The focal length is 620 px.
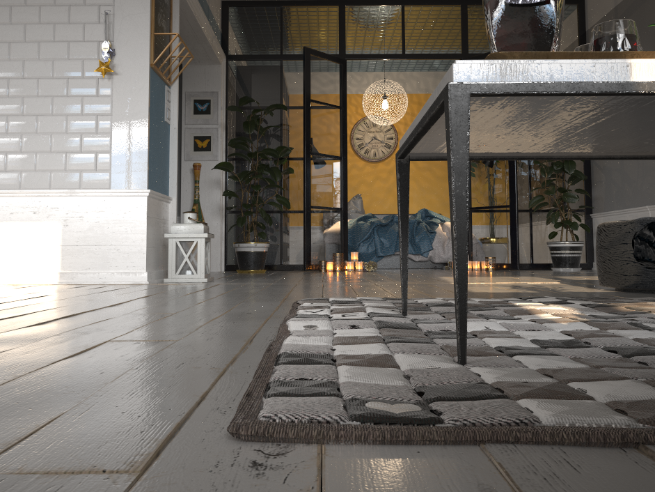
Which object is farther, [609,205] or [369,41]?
[369,41]

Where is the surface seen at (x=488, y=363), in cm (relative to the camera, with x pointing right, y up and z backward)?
(26, -19, -100)

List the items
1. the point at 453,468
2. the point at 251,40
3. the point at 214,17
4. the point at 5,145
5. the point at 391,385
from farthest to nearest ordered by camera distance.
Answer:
1. the point at 251,40
2. the point at 214,17
3. the point at 5,145
4. the point at 391,385
5. the point at 453,468

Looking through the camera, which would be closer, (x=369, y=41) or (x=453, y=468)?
(x=453, y=468)

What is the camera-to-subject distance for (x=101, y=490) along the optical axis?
51cm

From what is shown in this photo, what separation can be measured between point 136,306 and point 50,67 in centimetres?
237

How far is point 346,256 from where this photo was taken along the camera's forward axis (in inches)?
262

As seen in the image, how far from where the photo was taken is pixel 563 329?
4.60 ft

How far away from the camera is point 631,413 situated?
0.69m

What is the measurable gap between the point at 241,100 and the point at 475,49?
2650 millimetres

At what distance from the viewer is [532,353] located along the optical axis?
3.57ft

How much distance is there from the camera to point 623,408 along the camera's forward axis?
0.71 m

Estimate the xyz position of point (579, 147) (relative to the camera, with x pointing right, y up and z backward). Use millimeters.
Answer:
(642, 251, -1565)

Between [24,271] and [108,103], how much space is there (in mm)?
1183

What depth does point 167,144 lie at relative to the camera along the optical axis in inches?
173

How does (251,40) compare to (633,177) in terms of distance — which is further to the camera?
(251,40)

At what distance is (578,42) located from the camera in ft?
22.1

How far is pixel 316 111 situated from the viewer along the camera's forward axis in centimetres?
636

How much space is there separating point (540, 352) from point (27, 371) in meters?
0.87

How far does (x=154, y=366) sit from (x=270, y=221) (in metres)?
5.24

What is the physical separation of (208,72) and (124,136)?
2.92m

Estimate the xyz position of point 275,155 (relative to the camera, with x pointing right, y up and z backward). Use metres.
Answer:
(-0.53, 0.93, -6.23)

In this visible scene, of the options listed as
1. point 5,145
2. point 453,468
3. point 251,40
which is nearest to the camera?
point 453,468
